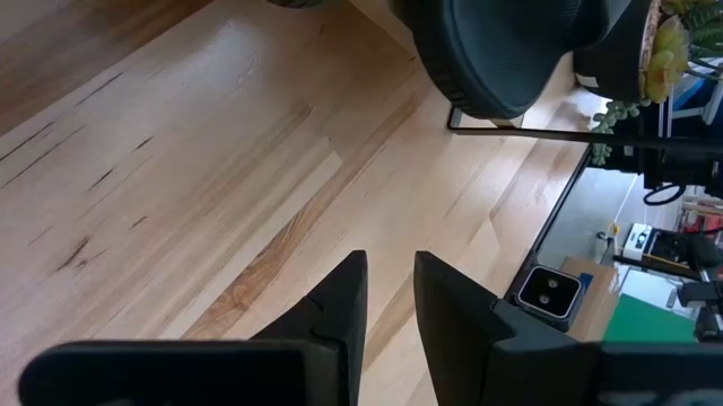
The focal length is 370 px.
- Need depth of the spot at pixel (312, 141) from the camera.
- About 6.9in
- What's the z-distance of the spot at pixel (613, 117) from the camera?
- About 15.8in
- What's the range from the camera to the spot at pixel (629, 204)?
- About 144.2in
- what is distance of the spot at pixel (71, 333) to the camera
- About 4.9in
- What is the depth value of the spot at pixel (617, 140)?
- About 7.6in
